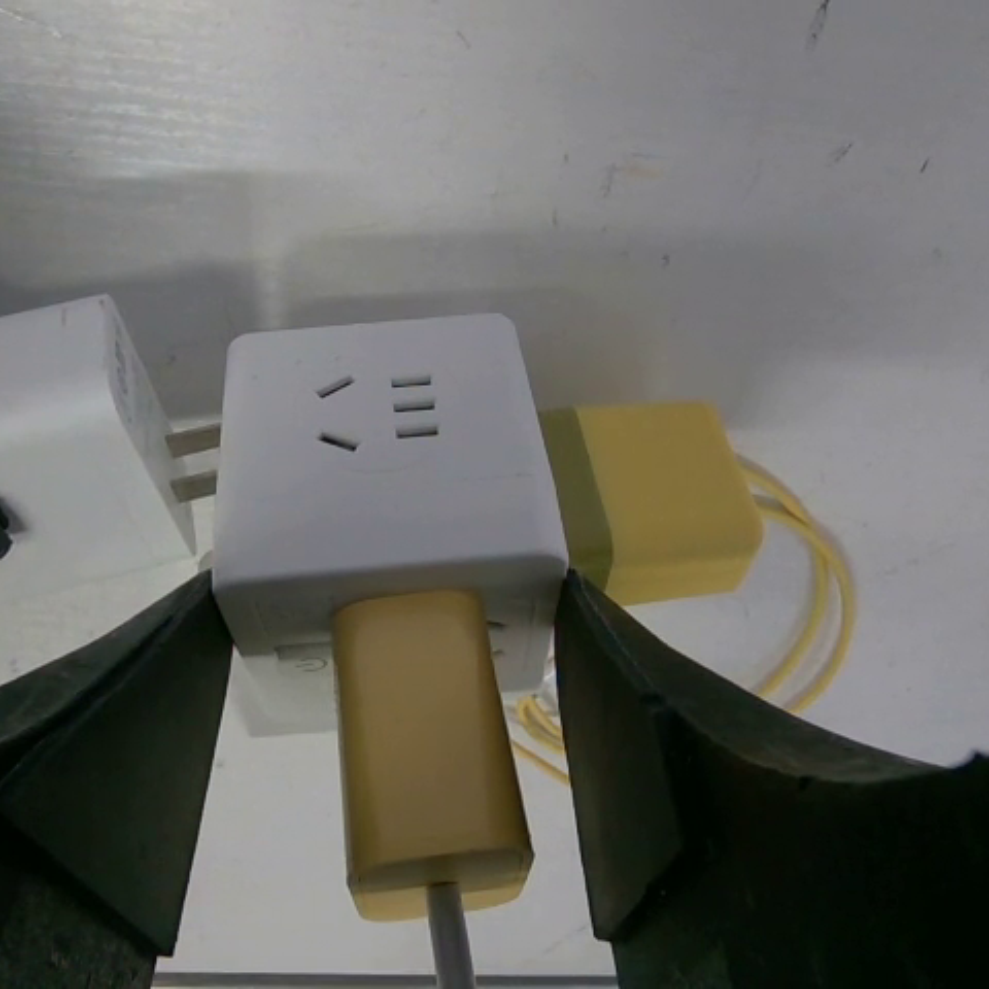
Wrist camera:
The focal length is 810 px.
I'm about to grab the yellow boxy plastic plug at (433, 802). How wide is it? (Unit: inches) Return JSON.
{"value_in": 1.0}
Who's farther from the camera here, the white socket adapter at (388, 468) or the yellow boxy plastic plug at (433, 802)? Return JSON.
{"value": "white socket adapter"}
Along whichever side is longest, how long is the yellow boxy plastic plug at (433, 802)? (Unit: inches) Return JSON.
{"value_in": 1.7}
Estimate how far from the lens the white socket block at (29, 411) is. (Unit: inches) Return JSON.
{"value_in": 5.3}
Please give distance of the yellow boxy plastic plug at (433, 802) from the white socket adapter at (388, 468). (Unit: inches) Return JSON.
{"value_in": 2.2}
